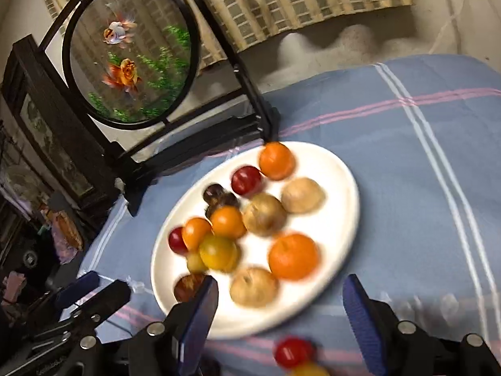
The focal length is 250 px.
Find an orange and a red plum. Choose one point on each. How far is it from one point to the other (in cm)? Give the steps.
Orange: pixel (277, 160), depth ≈ 29.2 cm
Red plum: pixel (292, 351), depth ≈ 16.1 cm
Gap in the image plane ≈ 16.6 cm
Depth gap = 29.2 − 16.1 = 13.1 cm
Distance = √(gap in the image plane² + depth gap²) = √(16.6² + 13.1²) = 21.1 cm
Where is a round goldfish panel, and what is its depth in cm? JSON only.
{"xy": [132, 46], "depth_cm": 27.4}
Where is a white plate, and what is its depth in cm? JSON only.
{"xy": [345, 179], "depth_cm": 23.4}
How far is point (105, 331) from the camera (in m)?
0.276
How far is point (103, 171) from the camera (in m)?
1.235
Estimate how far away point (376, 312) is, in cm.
8.5
